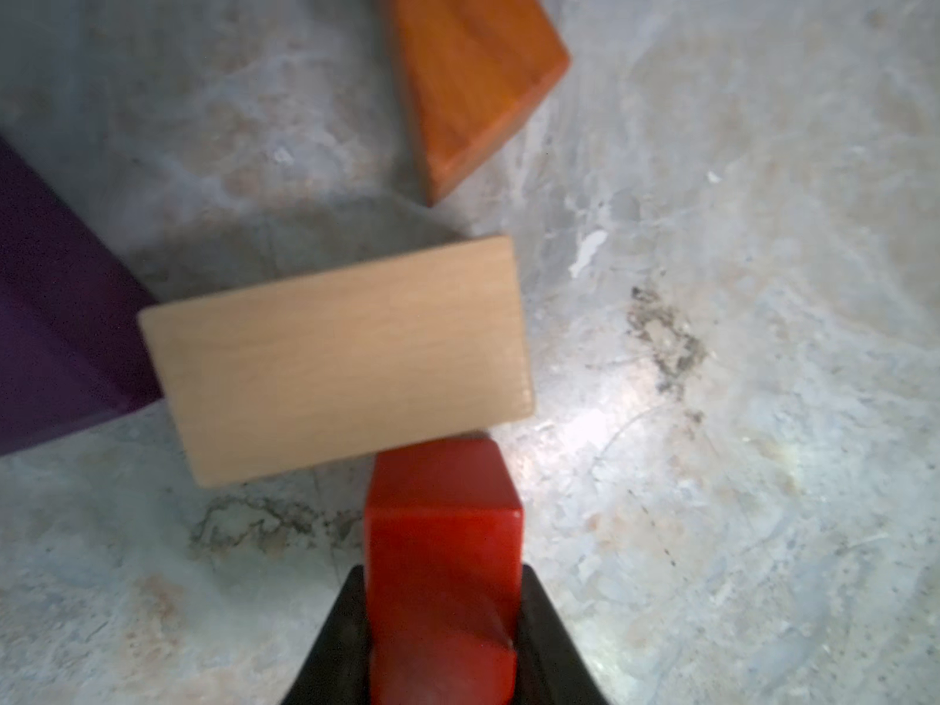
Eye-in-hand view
> In end-effector terms, how much left/right and up/down until the tool tip points at the dark purple block seen at x=4, y=275?
A: right 6.8 centimeters, up 7.1 centimeters
B: right 6.8 centimeters, down 7.1 centimeters
C: left 6.8 centimeters, up 7.1 centimeters
D: left 6.8 centimeters, down 7.1 centimeters
C: left 6.8 centimeters, up 7.1 centimeters
> Gripper needs to face the orange wedge seen at x=474, y=86. What's the shift across and up/down?
A: right 0.5 centimeters, up 9.5 centimeters
B: right 0.5 centimeters, down 9.5 centimeters
A: right 0.5 centimeters, up 9.5 centimeters
> What's the depth of the dark purple block seen at x=4, y=275 in this frame?
A: 6.2 centimeters
B: 11.6 centimeters
A: 6.2 centimeters
